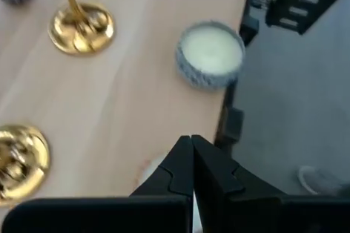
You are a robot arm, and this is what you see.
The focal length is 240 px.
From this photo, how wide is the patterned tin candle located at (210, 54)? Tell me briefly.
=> Close to 6.3 centimeters.
